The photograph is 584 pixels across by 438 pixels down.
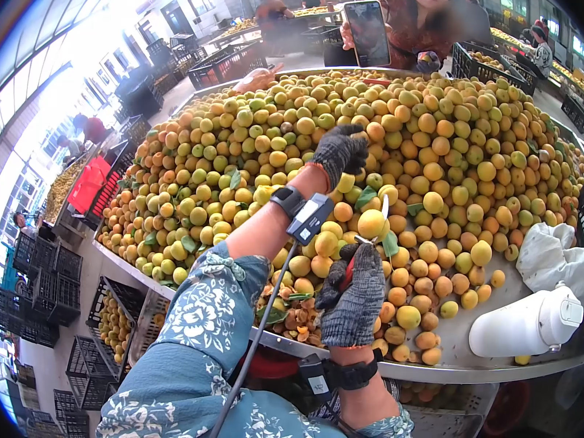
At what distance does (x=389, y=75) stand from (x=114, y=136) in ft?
8.38

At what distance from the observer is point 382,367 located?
0.928 feet

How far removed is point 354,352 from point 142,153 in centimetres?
85.2

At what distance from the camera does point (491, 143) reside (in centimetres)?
36.5

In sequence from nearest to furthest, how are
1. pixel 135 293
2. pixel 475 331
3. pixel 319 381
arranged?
pixel 319 381, pixel 475 331, pixel 135 293

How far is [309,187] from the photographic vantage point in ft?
1.08

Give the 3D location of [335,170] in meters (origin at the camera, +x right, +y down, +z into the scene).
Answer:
(0.066, -0.075, 0.336)

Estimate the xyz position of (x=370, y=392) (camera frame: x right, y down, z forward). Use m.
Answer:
(0.095, 0.212, 0.203)

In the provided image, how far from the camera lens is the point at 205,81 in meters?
1.30

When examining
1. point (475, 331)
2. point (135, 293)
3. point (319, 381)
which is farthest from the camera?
point (135, 293)

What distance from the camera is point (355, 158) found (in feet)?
1.27

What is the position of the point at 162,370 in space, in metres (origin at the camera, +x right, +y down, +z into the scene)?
(-0.106, 0.118, 0.127)

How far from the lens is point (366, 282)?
9.32 inches

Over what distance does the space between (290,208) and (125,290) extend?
3.704 feet

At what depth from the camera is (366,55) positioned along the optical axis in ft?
1.24

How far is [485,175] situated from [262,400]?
24.99 inches

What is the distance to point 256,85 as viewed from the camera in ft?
3.07

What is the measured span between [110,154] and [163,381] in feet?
4.90

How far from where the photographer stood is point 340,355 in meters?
0.23

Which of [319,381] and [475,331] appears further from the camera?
[475,331]

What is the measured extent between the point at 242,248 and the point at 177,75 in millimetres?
4217
